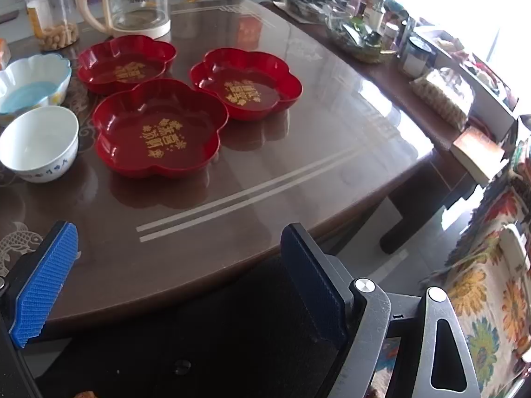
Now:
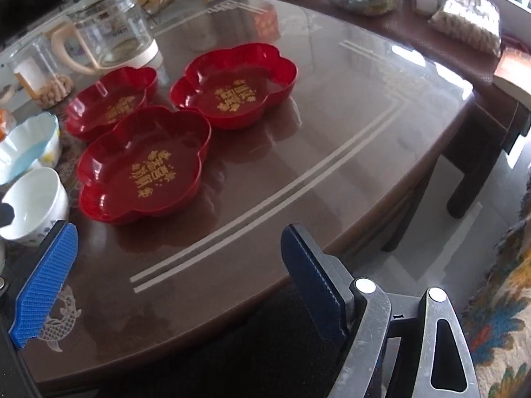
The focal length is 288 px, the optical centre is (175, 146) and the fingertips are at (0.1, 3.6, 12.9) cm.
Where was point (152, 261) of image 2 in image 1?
[153, 216]
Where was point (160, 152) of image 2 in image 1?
[172, 121]
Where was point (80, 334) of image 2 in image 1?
[79, 275]
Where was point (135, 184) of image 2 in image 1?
[146, 143]
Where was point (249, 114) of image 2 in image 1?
[256, 112]
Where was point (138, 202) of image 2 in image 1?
[150, 160]
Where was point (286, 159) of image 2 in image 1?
[270, 159]
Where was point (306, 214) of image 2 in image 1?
[276, 210]
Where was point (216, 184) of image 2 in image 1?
[213, 162]
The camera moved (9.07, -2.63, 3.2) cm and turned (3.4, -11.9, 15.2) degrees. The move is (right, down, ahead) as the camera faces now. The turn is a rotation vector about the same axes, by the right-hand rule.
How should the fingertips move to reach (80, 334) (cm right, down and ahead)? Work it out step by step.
Match in image 1: (79, 275)
Lens distortion: too large to triangulate
Depth by eye ≈ 23.6 cm
Right of the camera ≈ -9.7 cm
Down from the camera ≈ 19.2 cm
Offset = (right, down, depth) - fingertips = (-9.7, 19.2, 23.6) - (0.1, 3.6, 12.9) = (-9.8, 15.6, 10.7) cm
Between the fingers? no
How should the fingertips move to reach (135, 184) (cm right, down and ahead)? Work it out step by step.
Match in image 1: (146, 143)
Lens distortion: small
Without the rotation = (146, 143) rotated by (-3.4, 11.9, -15.2) degrees = (208, 160)
Parallax in x = 208 - 135 = 73 px
Pixels from centre = 208 - 175 = 33 px
Depth = (focal length * move right - pixels from centre * move ahead) / parallax = (288 * 9.07 - 33 * 3.2) / 73 = (2612.16 - 105.6) / 73 = 2506.56 / 73 = 34.3 cm
Right of the camera = (x - centre x) * depth / focal length = (135 - 175) * 34.3 / 288 = -4.8 cm
Down from the camera = (y - centre y) * depth / focal length = (184 - 146) * 34.3 / 288 = 4.5 cm
Offset = (right, down, depth) - fingertips = (-4.8, 4.5, 34.3) - (0.1, 3.6, 12.9) = (-4.9, 0.9, 21.4) cm
Between the fingers? no
